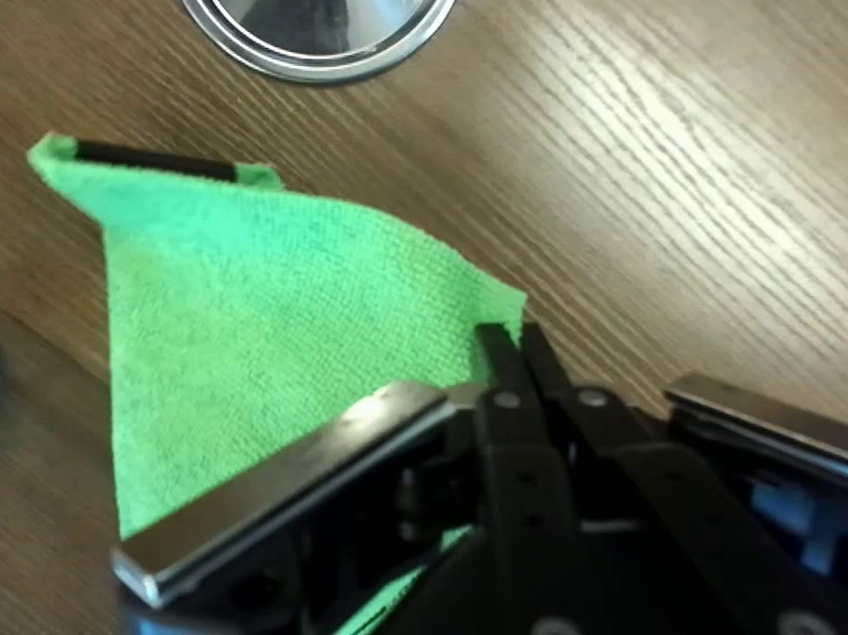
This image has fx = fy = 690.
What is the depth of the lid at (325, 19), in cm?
23.8
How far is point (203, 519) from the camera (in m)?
0.091
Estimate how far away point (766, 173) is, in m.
0.247
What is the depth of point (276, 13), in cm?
23.9
